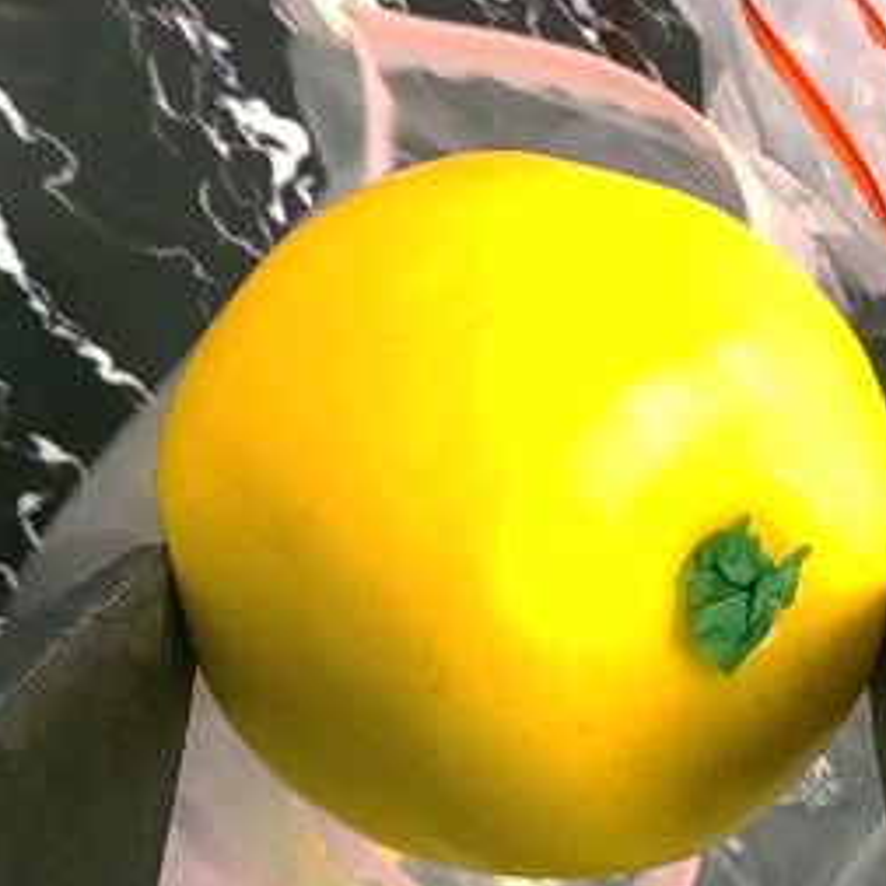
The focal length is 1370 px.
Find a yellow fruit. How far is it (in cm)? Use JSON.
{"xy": [474, 411], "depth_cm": 11.6}
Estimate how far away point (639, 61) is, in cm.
68.9
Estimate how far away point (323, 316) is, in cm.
12.4
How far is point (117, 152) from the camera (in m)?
0.523
